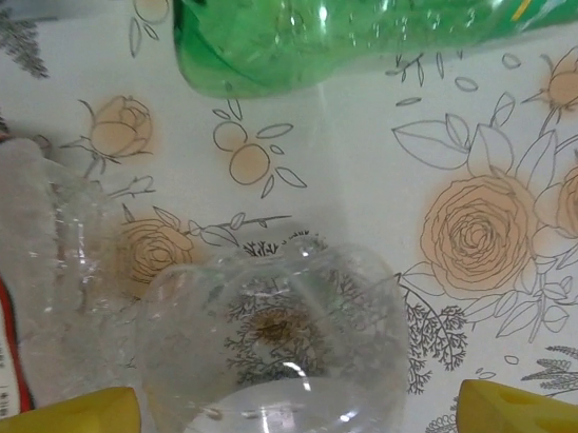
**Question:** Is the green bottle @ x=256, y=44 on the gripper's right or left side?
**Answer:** left

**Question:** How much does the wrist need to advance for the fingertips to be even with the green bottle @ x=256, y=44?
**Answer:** 0.062m

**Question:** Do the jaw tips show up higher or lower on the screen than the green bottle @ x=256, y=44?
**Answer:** lower

